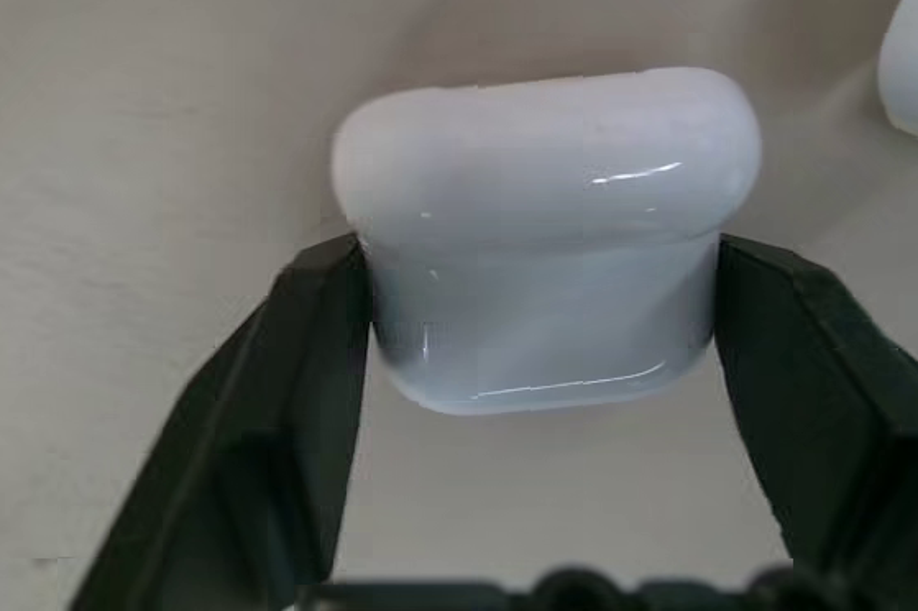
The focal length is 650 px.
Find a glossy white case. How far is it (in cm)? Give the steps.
Pixel: (537, 220)
Endpoints: (368, 258), (718, 228)
Apparent size = sqrt((718 - 368)**2 + (258 - 228)**2) = 351 px
True size ~ 4.5 cm
Depth = focal length * true size / apparent size = 650 * 4.5 / 351 = 8.3 cm
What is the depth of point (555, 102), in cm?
7.9
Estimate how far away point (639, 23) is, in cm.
8.1
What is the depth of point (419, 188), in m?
0.077
